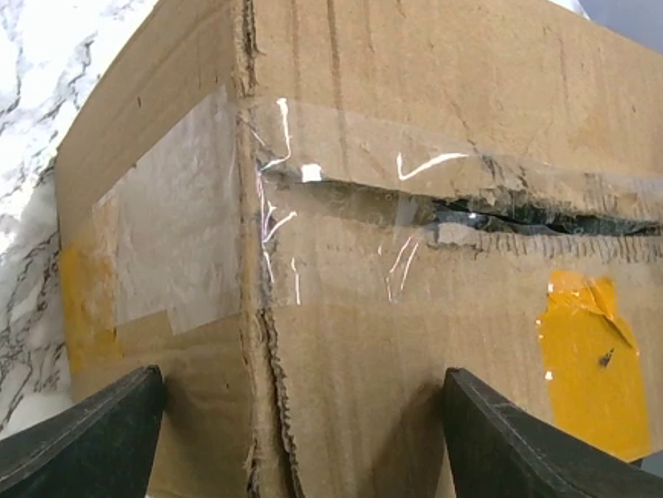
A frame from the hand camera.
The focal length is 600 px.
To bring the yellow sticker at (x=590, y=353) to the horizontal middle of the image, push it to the left.
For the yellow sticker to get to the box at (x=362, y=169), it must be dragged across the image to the left.
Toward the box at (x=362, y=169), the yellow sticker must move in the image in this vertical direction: up.
